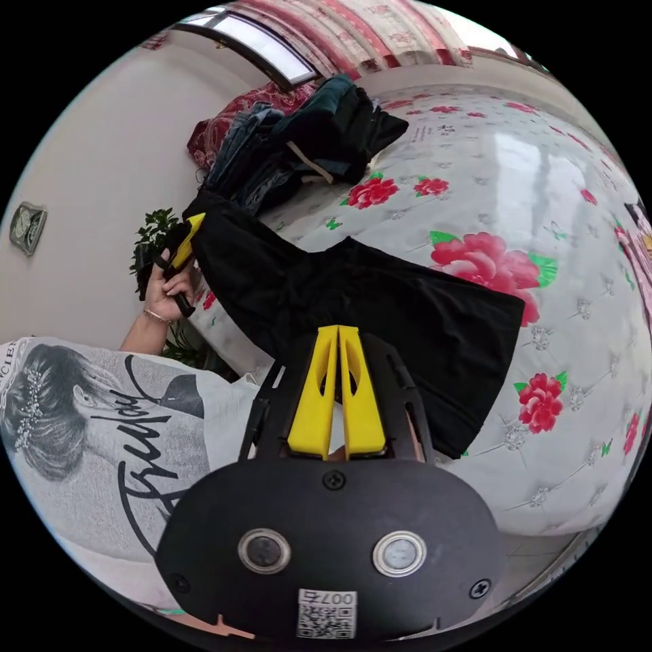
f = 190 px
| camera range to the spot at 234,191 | 54.1 centimetres |
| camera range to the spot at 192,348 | 109.7 centimetres |
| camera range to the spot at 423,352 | 23.0 centimetres |
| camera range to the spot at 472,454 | 16.0 centimetres |
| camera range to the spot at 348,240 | 36.5 centimetres |
